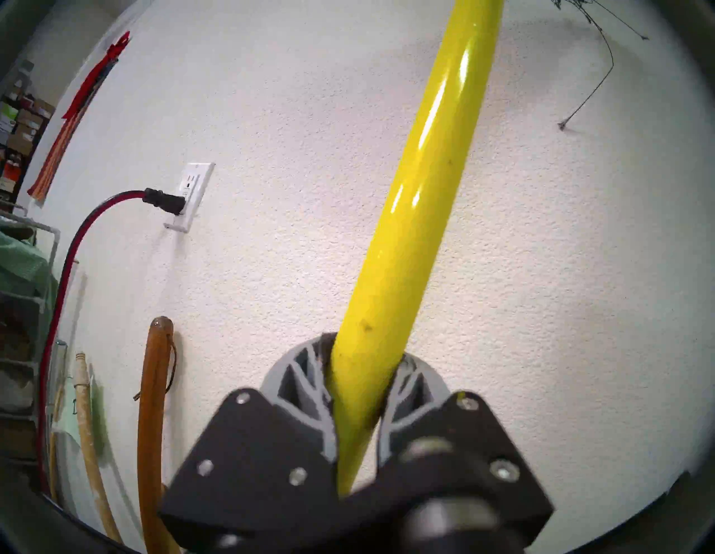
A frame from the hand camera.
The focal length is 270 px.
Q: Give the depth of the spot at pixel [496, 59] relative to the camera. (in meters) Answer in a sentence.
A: The distance from the camera to the spot at pixel [496, 59] is 0.267 m.
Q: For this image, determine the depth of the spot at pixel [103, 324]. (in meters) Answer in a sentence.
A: The camera is separated from the spot at pixel [103, 324] by 0.422 m.
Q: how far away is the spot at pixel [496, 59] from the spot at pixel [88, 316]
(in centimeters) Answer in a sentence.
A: The actual distance between the spot at pixel [88, 316] and the spot at pixel [496, 59] is close to 78.8 cm.
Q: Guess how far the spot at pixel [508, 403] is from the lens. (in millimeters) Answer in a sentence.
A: The spot at pixel [508, 403] appears at a camera distance of 203 mm.
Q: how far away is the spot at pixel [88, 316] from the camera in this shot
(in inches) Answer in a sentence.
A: In this image, the depth of the spot at pixel [88, 316] is roughly 17.7 in.
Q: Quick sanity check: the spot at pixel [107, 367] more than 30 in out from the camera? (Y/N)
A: N.
